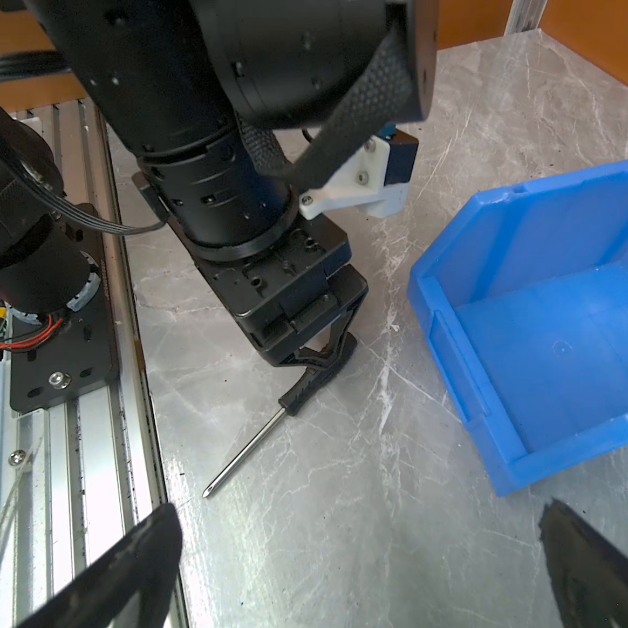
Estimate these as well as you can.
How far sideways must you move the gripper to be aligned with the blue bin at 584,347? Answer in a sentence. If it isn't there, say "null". Centering the tool tip on the blue bin at 584,347 calls for a sideways translation of 7 inches to the right.
